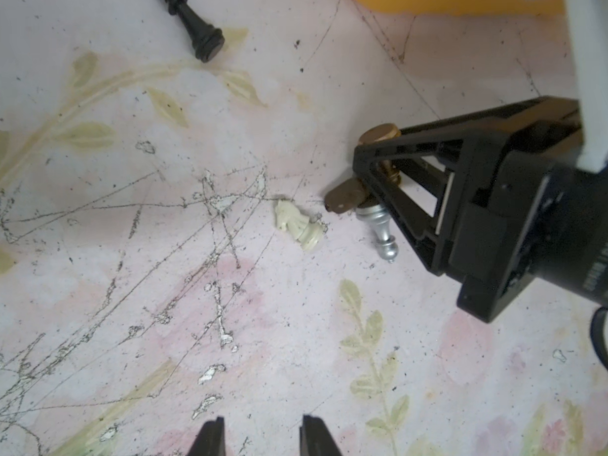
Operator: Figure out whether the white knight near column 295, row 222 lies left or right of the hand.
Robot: For the white knight near column 295, row 222, it's right.
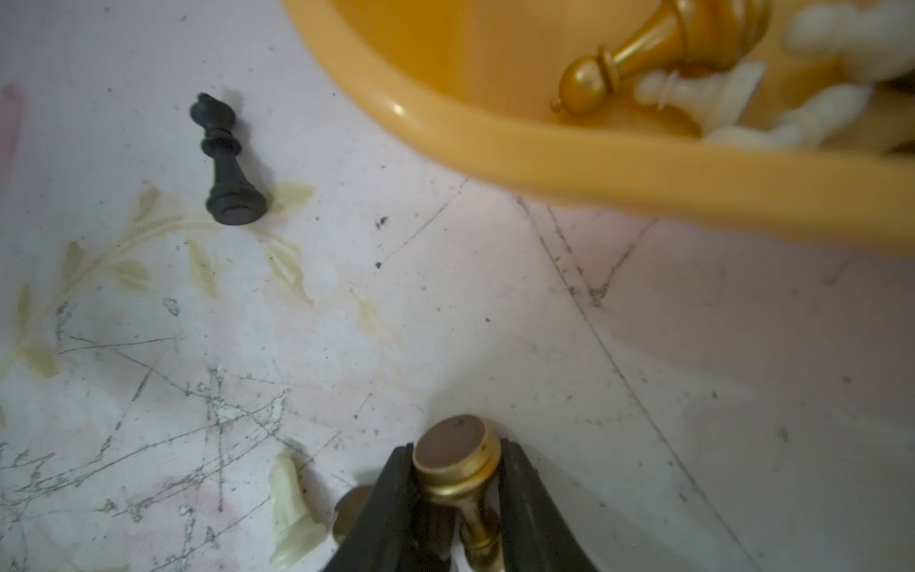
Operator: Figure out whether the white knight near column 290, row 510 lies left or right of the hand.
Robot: For the white knight near column 290, row 510, it's left.
